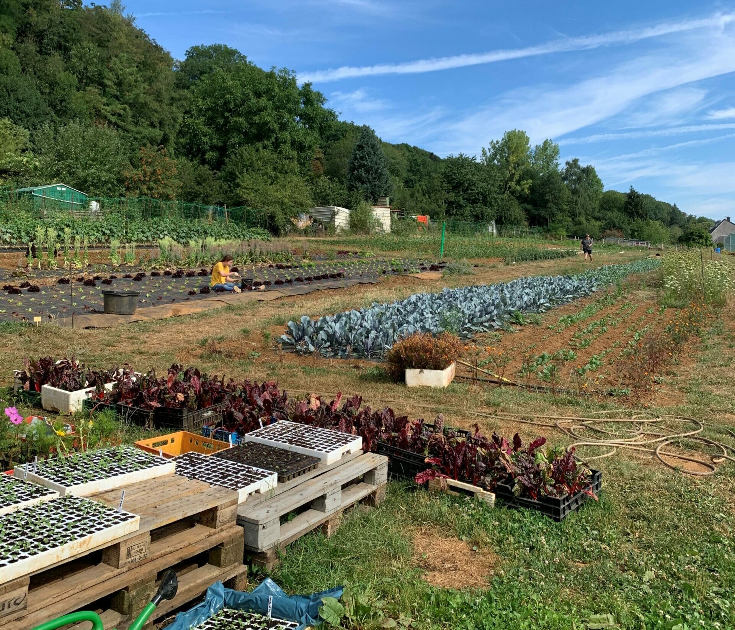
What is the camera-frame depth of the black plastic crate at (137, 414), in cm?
548.8
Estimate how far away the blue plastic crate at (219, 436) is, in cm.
498.4
